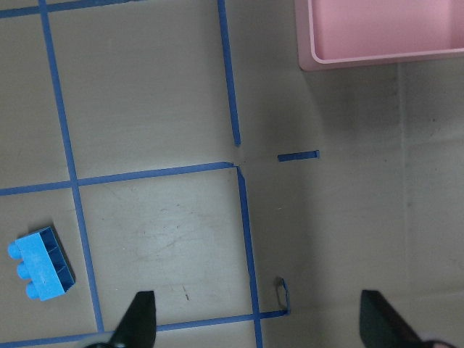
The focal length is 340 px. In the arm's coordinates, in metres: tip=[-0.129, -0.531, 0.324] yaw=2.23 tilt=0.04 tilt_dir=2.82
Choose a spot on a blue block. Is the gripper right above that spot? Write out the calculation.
Blue block: at (44, 266)
Going straight down, the gripper lands at: (237, 193)
Offset right in the image ≈ -0.273 m
Offset up in the image ≈ -0.092 m
Image right, in the arm's axes = (cos(yaw), sin(yaw)) = (cos(2.23), sin(2.23)) = (-0.612, 0.790)
Image up, in the arm's axes = (-sin(yaw), cos(yaw)) = (-0.790, -0.612)
Move = offset right × image right + offset up × image up = -0.273 × (-0.612, 0.790) + (-0.092) × (-0.790, -0.612) = (0.240, -0.159) m
Goal = tip + move = (-0.129, -0.531) + (0.240, -0.159) = (0.111, -0.690) m
Length of the move = √(0.240² + (-0.159)²) = 0.288 m
Lined up (within 0.02 m)? 0.288 ≥ 0.02, so no
